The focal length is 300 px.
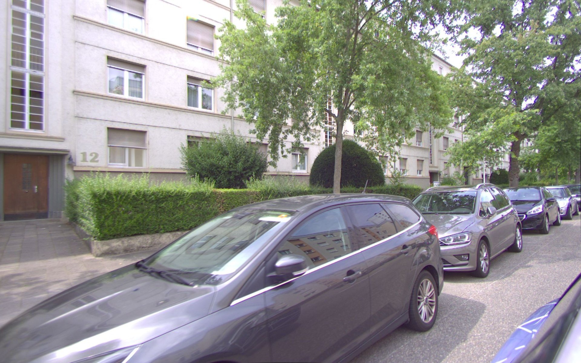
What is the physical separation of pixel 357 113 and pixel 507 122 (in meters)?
14.9

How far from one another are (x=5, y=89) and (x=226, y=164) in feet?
28.5

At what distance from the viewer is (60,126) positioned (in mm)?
12093

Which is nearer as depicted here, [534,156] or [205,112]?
[205,112]

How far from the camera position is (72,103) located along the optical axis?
40.3 ft

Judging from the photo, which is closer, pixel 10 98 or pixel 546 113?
pixel 10 98

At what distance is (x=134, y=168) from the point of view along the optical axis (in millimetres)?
13578

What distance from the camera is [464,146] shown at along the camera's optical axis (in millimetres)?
20233

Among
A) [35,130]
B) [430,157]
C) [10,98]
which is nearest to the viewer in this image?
[35,130]

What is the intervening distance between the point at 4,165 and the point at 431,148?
3450 centimetres

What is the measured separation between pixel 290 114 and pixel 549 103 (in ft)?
87.8

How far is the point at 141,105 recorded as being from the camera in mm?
13906

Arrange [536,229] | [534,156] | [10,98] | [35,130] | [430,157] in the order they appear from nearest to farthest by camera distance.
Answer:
1. [536,229]
2. [35,130]
3. [10,98]
4. [430,157]
5. [534,156]

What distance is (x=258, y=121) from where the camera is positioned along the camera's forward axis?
11416 millimetres

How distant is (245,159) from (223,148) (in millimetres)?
982

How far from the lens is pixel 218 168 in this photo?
1092cm

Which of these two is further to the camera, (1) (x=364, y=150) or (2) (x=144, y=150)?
(1) (x=364, y=150)

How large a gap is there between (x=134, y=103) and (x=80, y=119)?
2.27 meters

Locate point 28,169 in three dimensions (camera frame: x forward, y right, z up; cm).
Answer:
(1174, -1010, 31)

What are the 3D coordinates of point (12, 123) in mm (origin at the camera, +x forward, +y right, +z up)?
(11400, -10408, 1995)

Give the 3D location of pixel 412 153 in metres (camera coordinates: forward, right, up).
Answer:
(30.37, 12.76, 2.37)

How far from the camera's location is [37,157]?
11924 millimetres

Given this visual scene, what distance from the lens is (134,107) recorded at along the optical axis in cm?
1373
